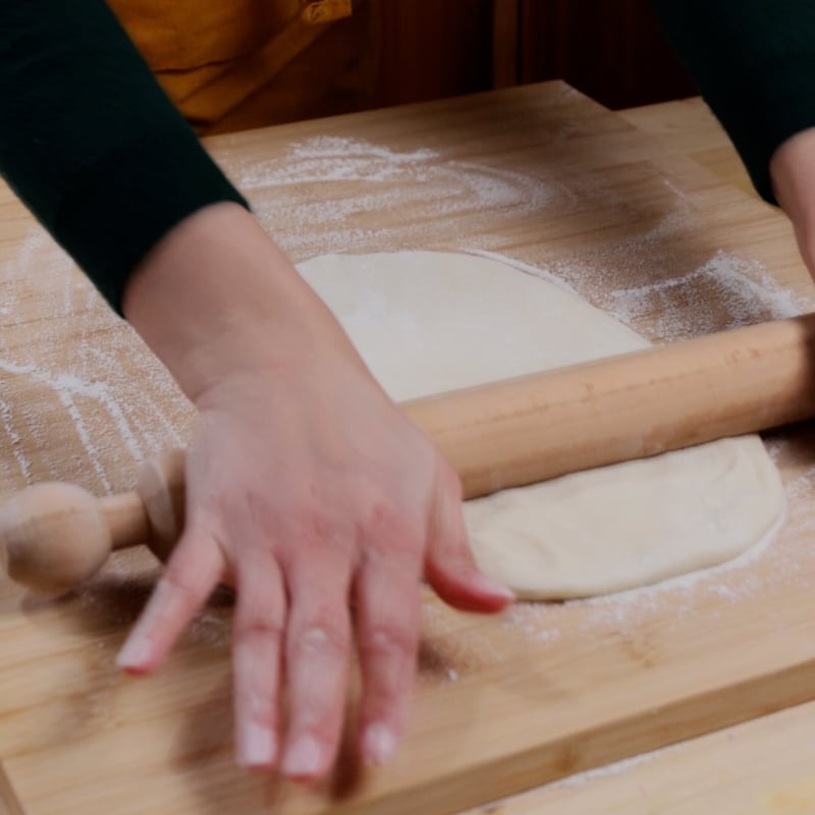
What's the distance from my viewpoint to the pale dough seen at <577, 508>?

Approximately 0.695 metres

